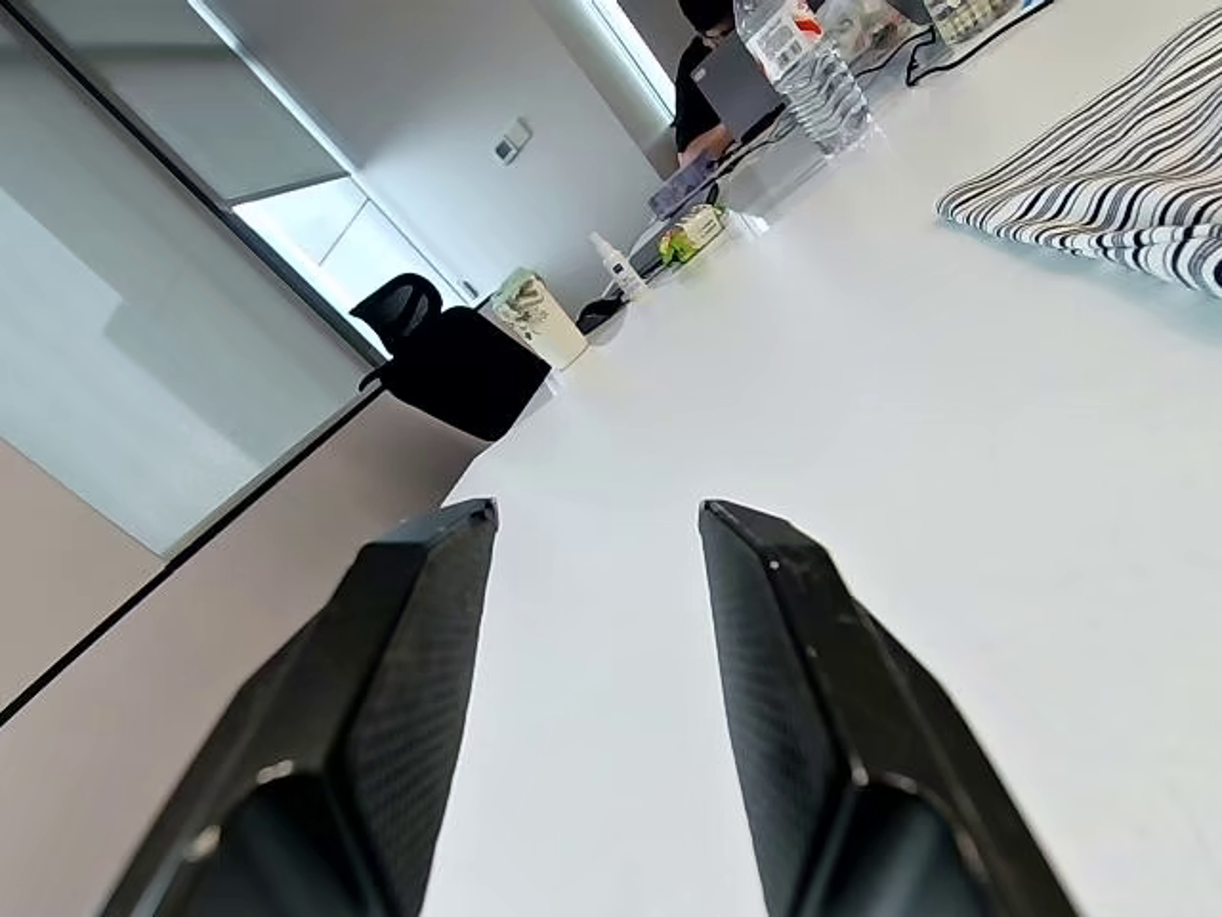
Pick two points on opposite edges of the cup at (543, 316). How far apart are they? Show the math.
True size ~ 7.9 cm
Edges: (522, 338), (558, 302)
Size in pixels = sqrt((558 - 522)**2 + (338 - 302)**2) = 51 px
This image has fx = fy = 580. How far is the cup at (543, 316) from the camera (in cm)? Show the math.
Depth = focal length * true size / size in pixels = 580 * 7.9 / 51 = 89.8 cm
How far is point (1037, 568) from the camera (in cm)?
15.1
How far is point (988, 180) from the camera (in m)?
0.322
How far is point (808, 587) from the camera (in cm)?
6.7
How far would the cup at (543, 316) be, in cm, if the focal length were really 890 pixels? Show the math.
Depth = focal length * true size / size in pixels = 890 * 7.9 / 51 = 137.9 cm
